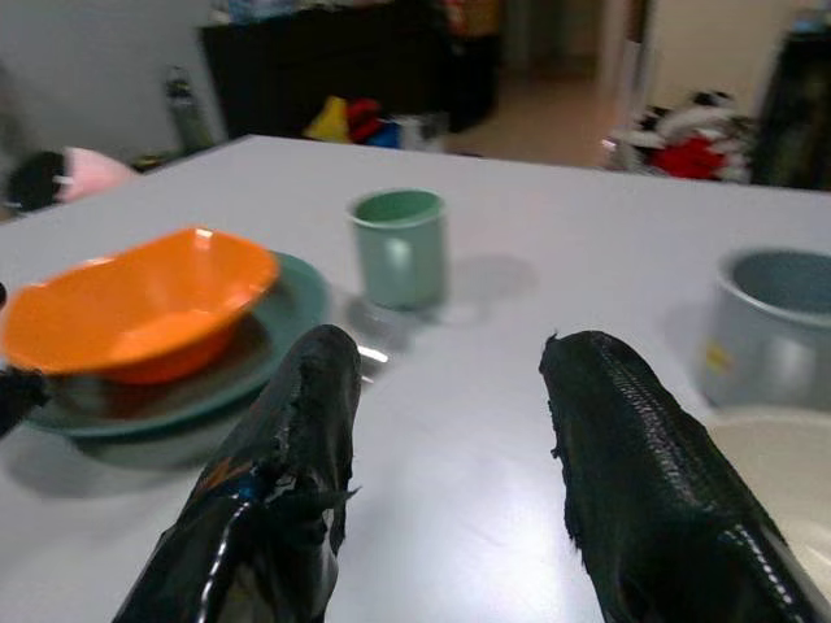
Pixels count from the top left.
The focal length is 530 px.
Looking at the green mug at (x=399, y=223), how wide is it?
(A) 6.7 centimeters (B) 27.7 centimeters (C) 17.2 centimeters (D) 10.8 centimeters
A
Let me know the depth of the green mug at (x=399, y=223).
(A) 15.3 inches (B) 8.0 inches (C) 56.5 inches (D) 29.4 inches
A
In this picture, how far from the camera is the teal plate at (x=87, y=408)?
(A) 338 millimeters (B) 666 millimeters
A
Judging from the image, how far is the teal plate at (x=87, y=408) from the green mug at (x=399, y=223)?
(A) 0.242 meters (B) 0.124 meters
A
